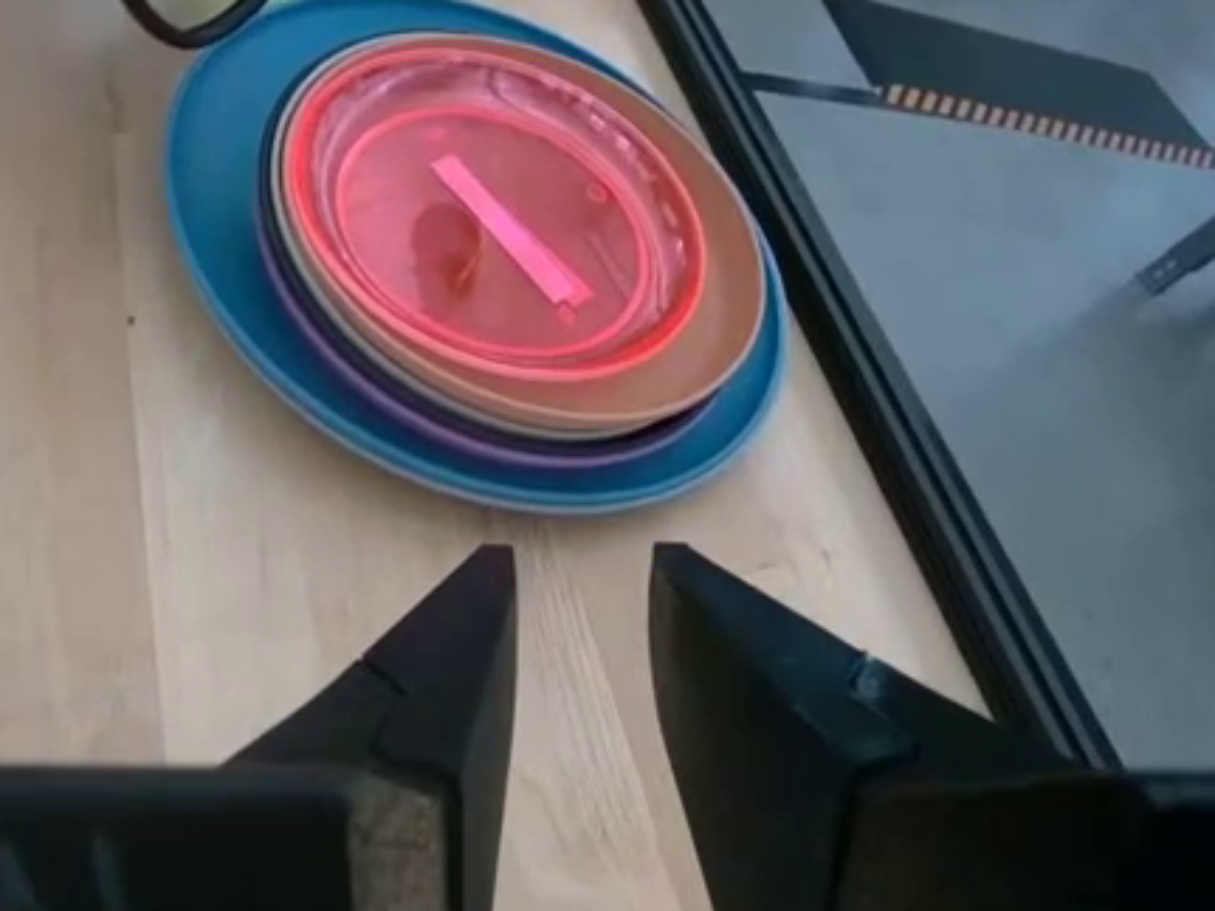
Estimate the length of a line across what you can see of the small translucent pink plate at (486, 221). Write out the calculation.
Physical size ≈ 15.9 cm
Edge pixels: (295, 113), (690, 311)
Size in the image = √((690 - 295)² + (311 - 113)²) = 442 px
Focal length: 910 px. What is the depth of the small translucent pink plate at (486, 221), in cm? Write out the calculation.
Depth = focal length · physical size / size in the image = 910 · 15.9 / 442 = 32.7 cm
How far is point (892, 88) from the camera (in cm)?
247.7
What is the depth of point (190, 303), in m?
0.33
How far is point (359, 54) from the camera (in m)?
0.34
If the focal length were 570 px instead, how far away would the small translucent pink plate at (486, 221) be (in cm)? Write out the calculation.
Depth = focal length · physical size / size in the image = 570 · 15.9 / 442 = 20.5 cm
